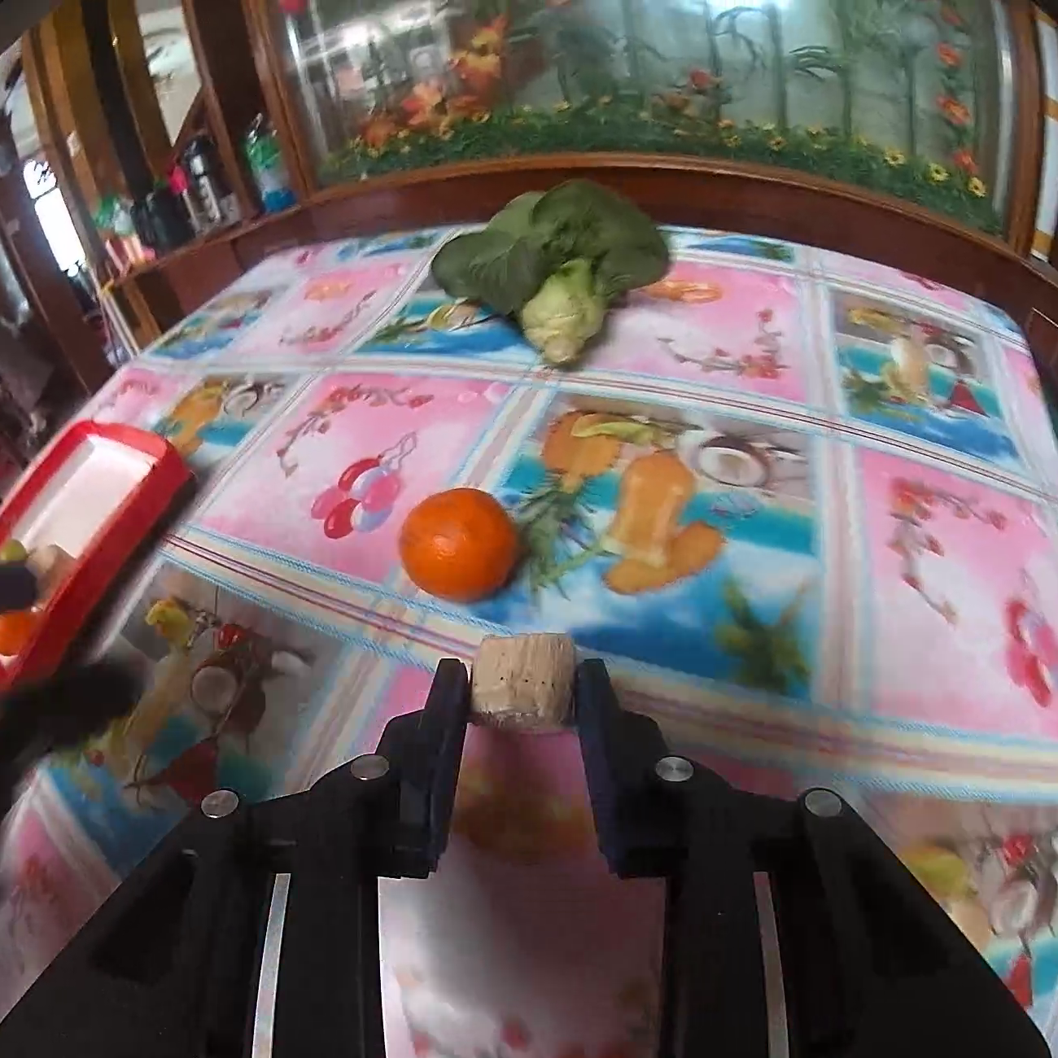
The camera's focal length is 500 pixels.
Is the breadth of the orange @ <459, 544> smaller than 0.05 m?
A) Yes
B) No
A)
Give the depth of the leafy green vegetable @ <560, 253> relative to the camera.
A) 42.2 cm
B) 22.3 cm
B)
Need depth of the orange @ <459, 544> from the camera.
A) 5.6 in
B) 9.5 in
A)
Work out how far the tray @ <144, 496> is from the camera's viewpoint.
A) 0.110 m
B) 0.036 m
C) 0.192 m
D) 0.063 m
C)
